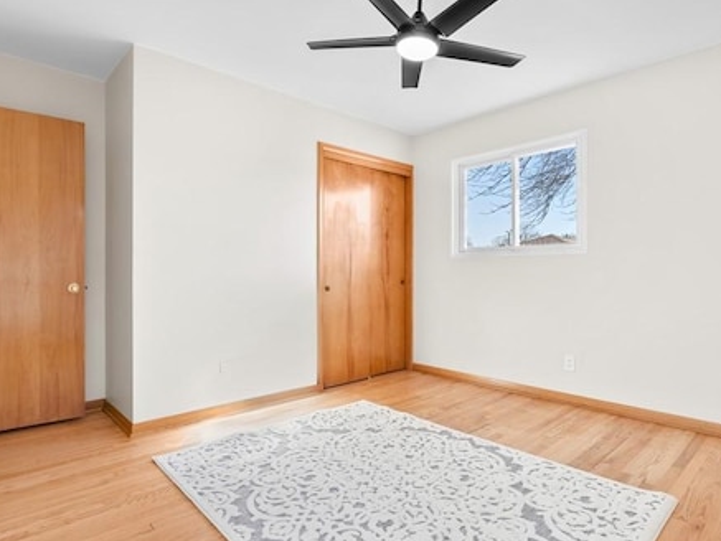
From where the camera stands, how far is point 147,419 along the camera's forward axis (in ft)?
9.77

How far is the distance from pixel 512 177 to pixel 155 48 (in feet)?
9.55

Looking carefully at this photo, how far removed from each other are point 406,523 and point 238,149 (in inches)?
112

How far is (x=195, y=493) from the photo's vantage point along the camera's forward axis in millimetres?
2070

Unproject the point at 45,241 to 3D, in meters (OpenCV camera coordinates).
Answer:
(-2.15, -0.19, 3.25)

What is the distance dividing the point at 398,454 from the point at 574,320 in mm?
1859

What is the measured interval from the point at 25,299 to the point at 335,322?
225 centimetres

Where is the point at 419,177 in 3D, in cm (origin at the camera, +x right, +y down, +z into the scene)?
(68, -100, 471)

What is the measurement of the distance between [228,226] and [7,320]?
5.00 feet

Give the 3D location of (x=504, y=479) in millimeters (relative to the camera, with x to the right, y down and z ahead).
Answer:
(732, 1054, 2079)

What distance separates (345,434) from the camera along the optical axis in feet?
9.13

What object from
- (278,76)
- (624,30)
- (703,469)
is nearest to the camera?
(703,469)

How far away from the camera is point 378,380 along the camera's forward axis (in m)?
4.30

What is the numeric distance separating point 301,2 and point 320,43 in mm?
327

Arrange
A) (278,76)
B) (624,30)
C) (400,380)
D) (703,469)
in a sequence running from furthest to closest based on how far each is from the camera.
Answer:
(400,380)
(278,76)
(624,30)
(703,469)

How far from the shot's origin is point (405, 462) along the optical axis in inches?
91.6

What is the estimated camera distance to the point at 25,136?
3.21 m

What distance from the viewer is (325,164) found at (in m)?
4.08

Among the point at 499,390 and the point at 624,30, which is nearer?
the point at 624,30

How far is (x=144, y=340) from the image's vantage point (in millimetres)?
3014

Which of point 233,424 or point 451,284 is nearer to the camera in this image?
point 233,424

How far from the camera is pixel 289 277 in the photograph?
3735mm

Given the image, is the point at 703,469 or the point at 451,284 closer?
the point at 703,469
